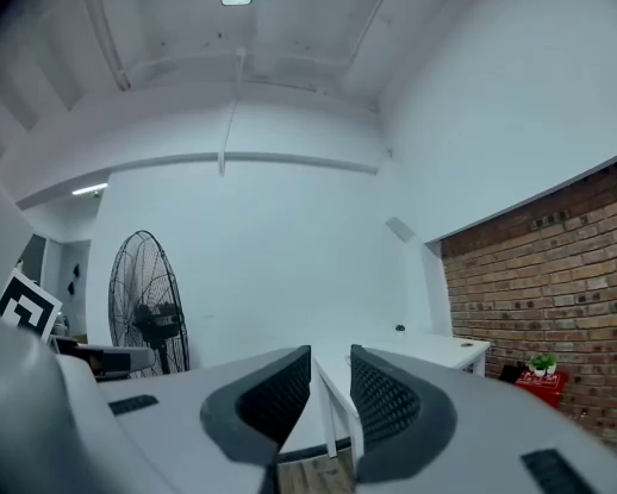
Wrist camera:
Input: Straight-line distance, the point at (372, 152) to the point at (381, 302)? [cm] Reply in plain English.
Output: That's roughly 123.7 cm.
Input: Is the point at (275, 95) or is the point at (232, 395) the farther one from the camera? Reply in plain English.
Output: The point at (275, 95) is further away.
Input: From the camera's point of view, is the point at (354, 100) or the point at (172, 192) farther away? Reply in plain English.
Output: The farther one is the point at (354, 100).
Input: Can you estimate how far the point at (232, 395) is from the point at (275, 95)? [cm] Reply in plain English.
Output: ~197.3 cm
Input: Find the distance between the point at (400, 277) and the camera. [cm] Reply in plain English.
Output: It's about 119.4 cm away.
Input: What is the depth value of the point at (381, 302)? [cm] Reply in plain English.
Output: 111.5 cm from the camera.
